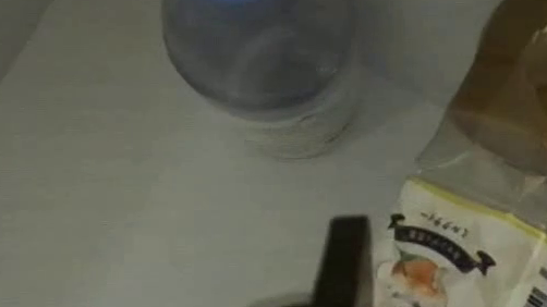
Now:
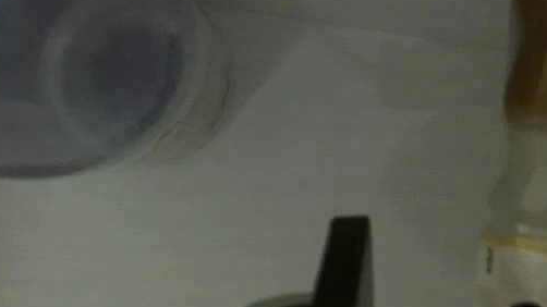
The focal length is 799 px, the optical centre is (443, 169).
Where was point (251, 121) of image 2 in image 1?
[355, 155]
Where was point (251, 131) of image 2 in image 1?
[352, 162]
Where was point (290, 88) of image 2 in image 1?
[392, 143]
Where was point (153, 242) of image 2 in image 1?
[250, 213]
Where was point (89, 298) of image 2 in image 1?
[190, 235]
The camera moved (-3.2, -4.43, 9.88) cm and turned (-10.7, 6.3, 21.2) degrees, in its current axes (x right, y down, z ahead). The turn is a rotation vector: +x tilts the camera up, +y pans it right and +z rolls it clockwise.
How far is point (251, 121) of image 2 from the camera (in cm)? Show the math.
Match in image 1: (355, 155)
Lens distortion: small
With the camera's turn undone = (355, 155) rotated by (10.7, -6.3, -21.2) degrees = (237, 56)
Parallax in y = 56 - 121 = -65 px
Pixels from centre = 56 - 169 = -113 px
Depth = (focal length · move down - pixels from centre · move ahead) / parallax = (799 · (-4.43) - (-113) · 9.88) / (-65) = (-3539.57 - (-1116.44)) / (-65) = -2423.13 / (-65) = 37.3 cm
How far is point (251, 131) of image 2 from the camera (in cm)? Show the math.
Match in image 1: (352, 162)
Lens distortion: small
With the camera's turn undone = (352, 162) rotated by (10.7, -6.3, -21.2) degrees = (237, 64)
Parallax in y = 64 - 131 = -67 px
Pixels from centre = 64 - 169 = -105 px
Depth = (focal length · move down - pixels from centre · move ahead) / parallax = (799 · (-4.43) - (-105) · 9.88) / (-67) = (-3539.57 - (-1037.4)) / (-67) = -2502.17 / (-67) = 37.3 cm
